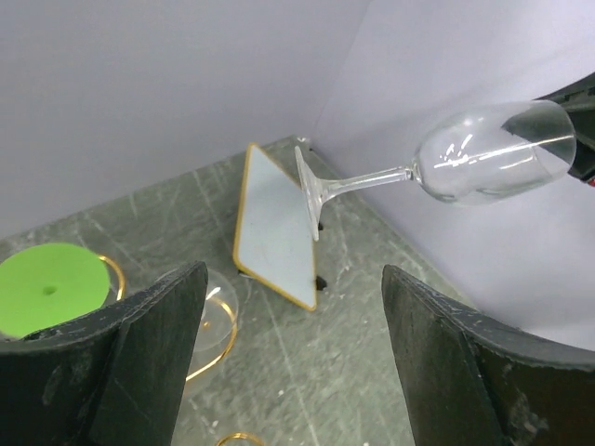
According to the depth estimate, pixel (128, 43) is 19.9 inches from the camera.
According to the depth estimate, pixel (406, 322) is 4.5 inches from the camera.
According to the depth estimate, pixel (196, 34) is 22.3 inches from the camera.
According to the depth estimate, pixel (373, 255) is 32.8 inches from the camera.
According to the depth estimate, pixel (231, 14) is 22.8 inches from the camera.
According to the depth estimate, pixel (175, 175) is 31.1 inches from the camera.
